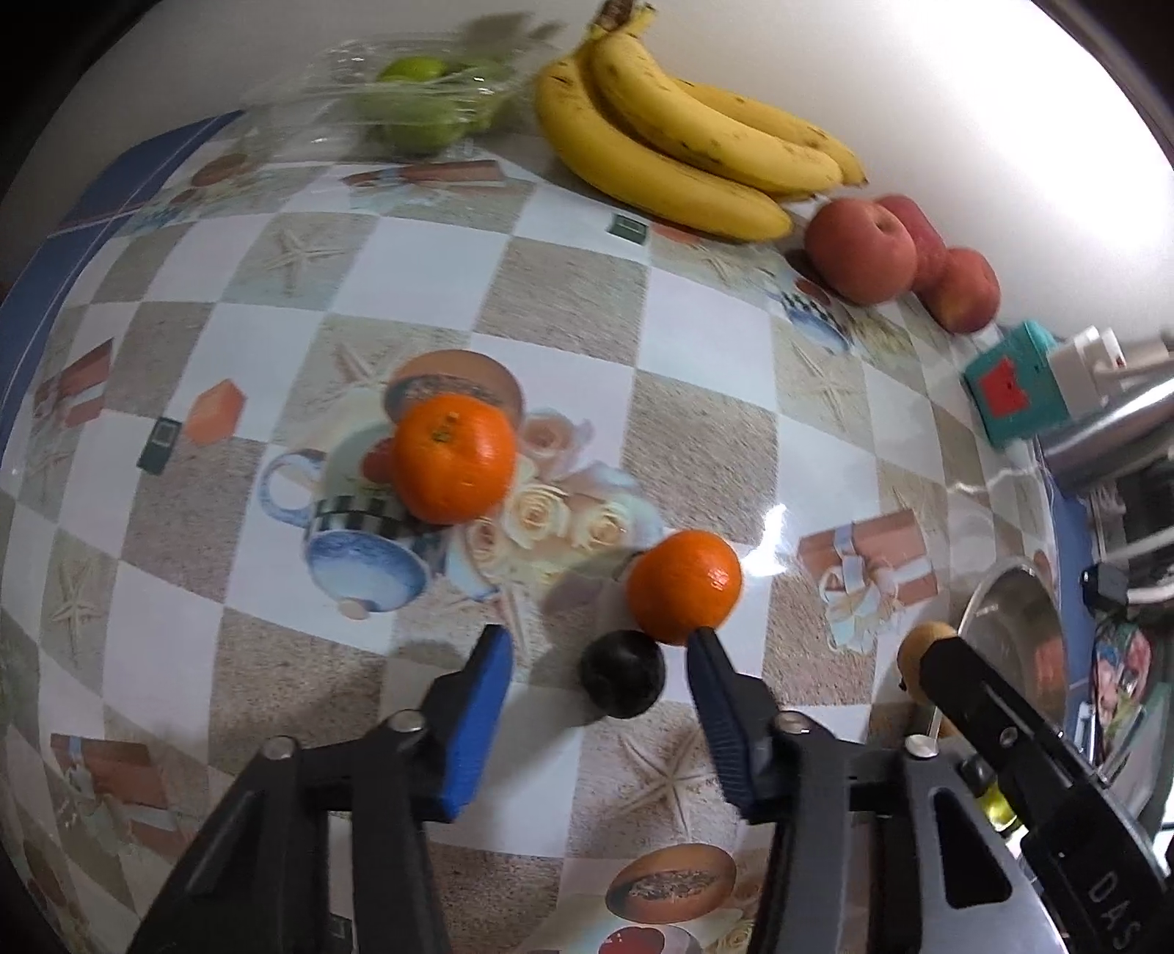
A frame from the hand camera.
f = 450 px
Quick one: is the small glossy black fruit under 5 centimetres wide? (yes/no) Yes.
